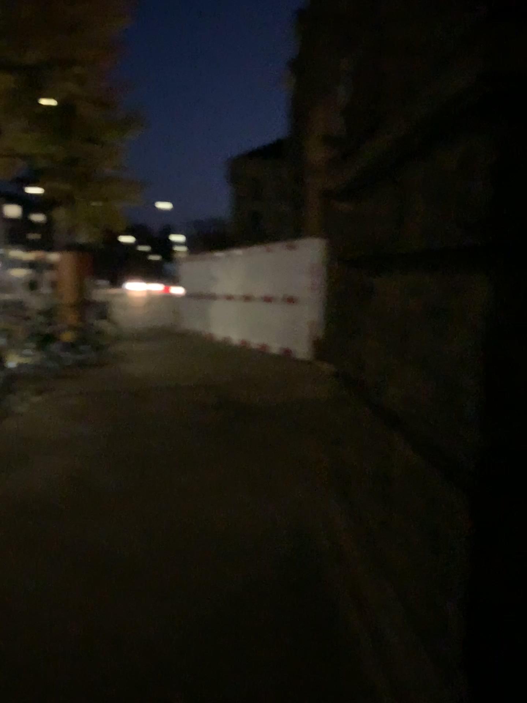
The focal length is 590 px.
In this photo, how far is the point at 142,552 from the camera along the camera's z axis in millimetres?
2945

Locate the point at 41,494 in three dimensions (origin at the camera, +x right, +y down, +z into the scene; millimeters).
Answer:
(-1409, 958, 3777)

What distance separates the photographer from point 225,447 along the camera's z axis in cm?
488

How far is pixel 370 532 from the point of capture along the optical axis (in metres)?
2.33

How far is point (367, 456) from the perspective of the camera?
7.82 feet

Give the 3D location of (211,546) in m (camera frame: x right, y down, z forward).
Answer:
(-0.26, 1.03, 3.01)

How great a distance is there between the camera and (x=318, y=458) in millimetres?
4527

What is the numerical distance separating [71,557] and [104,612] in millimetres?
571

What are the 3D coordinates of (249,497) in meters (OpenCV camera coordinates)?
(-0.08, 0.96, 3.73)

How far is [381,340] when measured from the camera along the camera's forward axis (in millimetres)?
2164

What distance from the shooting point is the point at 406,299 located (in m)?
1.89

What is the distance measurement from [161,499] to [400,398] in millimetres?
2202

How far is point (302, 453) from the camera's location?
4.73 meters

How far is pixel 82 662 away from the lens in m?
2.09
